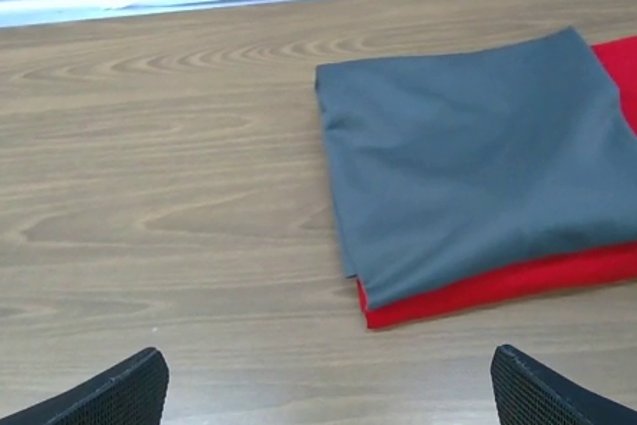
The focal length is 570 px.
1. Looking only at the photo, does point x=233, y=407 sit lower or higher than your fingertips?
lower
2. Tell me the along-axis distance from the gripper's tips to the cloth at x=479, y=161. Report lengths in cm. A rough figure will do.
24
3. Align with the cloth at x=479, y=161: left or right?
right
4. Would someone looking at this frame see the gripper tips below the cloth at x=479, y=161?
yes
